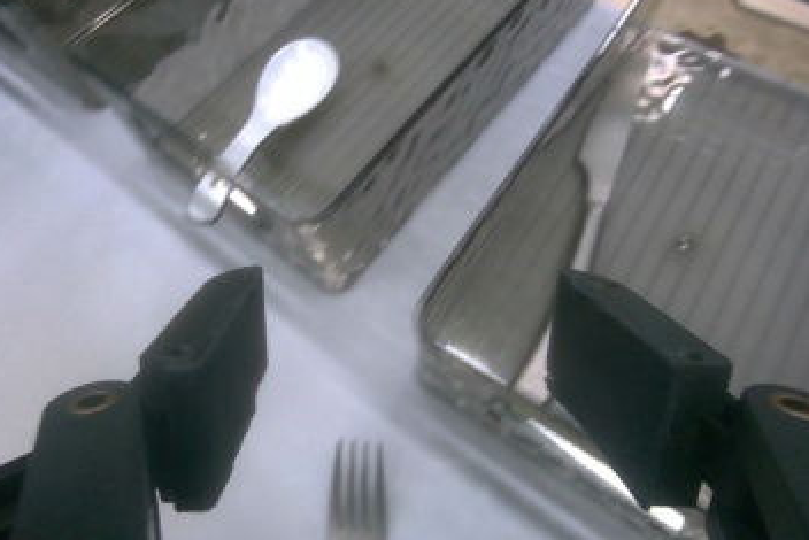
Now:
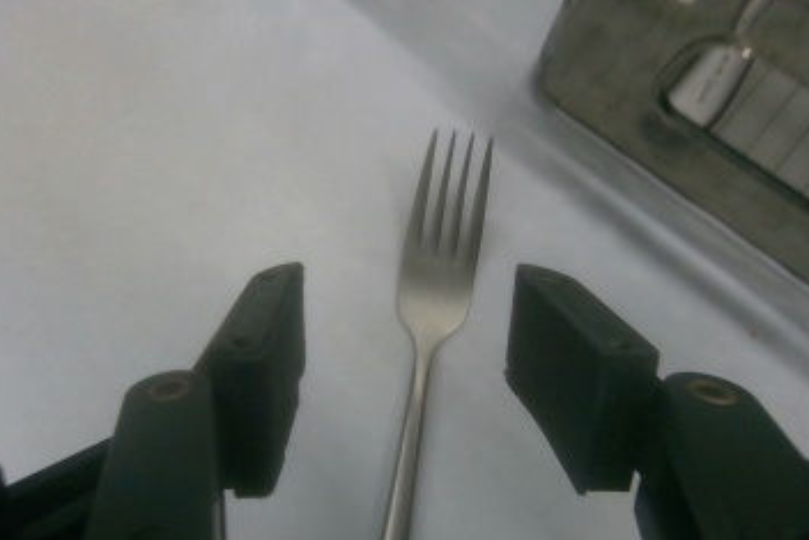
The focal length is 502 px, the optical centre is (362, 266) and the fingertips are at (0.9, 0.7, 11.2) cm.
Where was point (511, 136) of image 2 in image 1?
[405, 418]
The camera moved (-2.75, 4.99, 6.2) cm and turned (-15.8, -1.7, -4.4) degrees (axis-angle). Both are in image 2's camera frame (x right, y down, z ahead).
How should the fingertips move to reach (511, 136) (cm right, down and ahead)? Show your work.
Match in image 1: (405, 418)
Lens distortion: small
With the camera's turn undone = (405, 418) rotated by (15.8, 1.7, 4.4) degrees = (412, 279)
Shift in y = 279 - 136 = 143 px
Pixels from centre = 279 - 266 = 13 px
Depth = (focal length · move down - pixels from centre · move ahead) / shift = (502 · 4.99 - 13 · 6.2) / 143 = (2504.98 - 80.6) / 143 = 2424.38 / 143 = 17.0 cm
Right of the camera = (x - centre x) · depth / focal length = (511 - 362) · 17.0 / 502 = 5.0 cm
Down from the camera = (y - centre y) · depth / focal length = (136 - 266) · 17.0 / 502 = -4.4 cm
From the fingertips = (right, down, depth) - fingertips = (5.0, -4.4, 17.0) - (0.9, 0.7, 11.2) = (4.1, -5.1, 5.8) cm
Between the fingers? no
